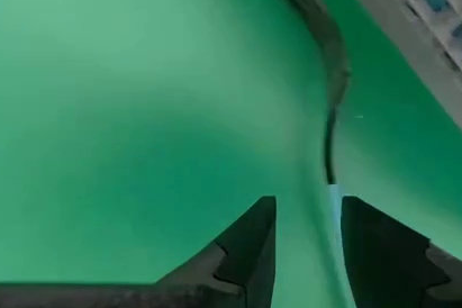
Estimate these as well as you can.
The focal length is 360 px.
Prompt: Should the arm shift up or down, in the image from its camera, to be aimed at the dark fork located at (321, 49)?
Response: up

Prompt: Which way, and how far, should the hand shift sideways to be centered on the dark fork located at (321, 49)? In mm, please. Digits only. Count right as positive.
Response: 7

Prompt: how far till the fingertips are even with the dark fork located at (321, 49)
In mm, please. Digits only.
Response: 49

